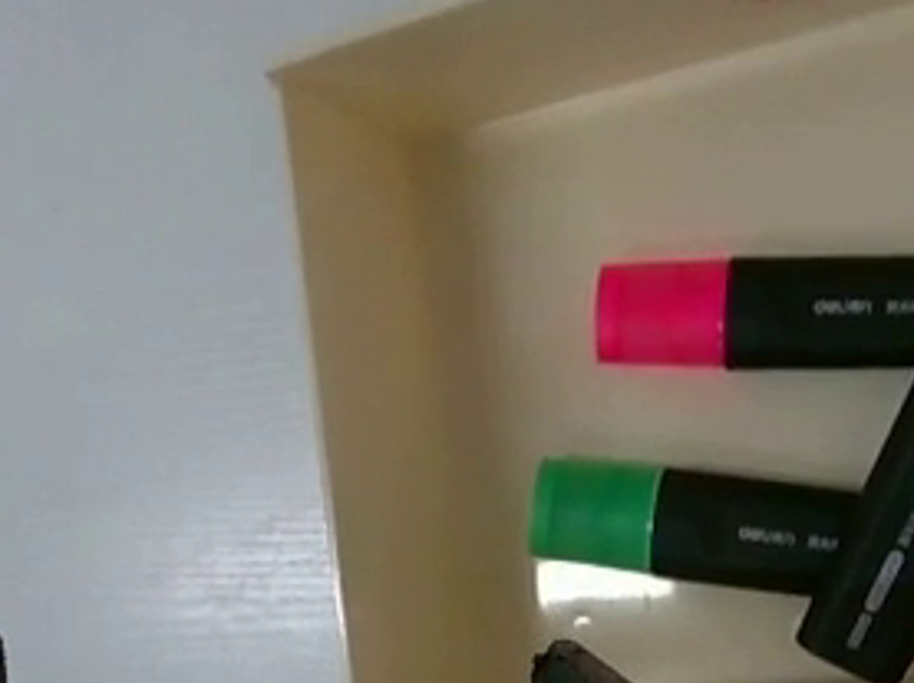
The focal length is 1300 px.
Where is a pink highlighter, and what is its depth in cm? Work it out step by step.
Position in the image: (740, 311)
Edges: (783, 259), (783, 367)
Apparent size = 367 - 259 = 108 px
True size ≈ 2.5 cm
Distance from the camera = focal length × true size / apparent size = 1300 × 2.5 / 108 = 30.1 cm
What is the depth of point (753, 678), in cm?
32.1
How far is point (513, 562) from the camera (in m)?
0.349
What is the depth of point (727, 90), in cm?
32.1
